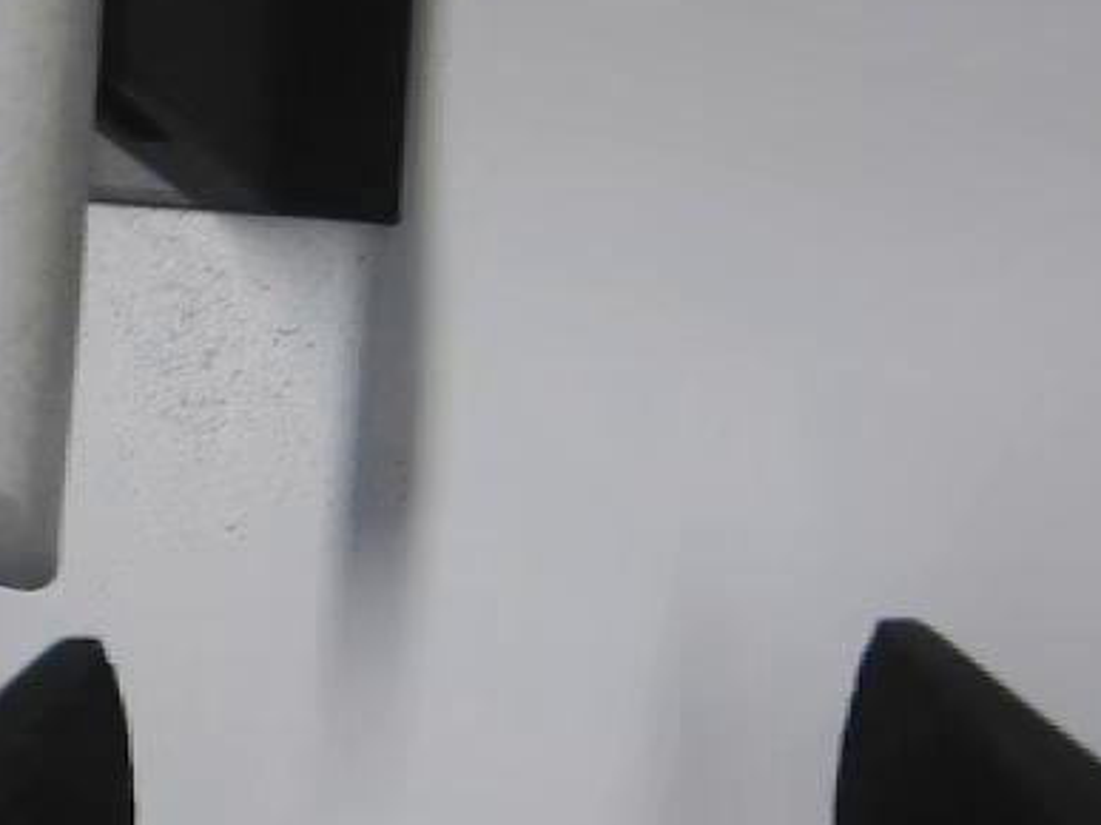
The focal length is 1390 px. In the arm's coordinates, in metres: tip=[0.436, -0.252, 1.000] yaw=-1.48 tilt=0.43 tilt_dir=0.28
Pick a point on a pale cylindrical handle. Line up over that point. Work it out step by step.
Pale cylindrical handle: pixel (21, 137)
Spot straight below the gripper: (552, 555)
Offset right in the image ≈ -0.071 m
Offset up in the image ≈ 0.070 m
Image right, in the arm's axes = (cos(yaw), sin(yaw)) = (cos(-1.48), sin(-1.48)) = (0.091, -0.996)
Image up, in the arm's axes = (-sin(yaw), cos(yaw)) = (0.996, 0.091)
Move = offset right · image right + offset up · image up = -0.071 · (0.091, -0.996) + 0.070 · (0.996, 0.091) = (0.063, 0.077) m
Goal = tip + move = (0.436, -0.252) + (0.063, 0.077) = (0.499, -0.175) m
Length of the move = √(0.063² + 0.077²) = 0.099 m
Already lined up (within 0.02 m)? 0.099 ≥ 0.02, so no
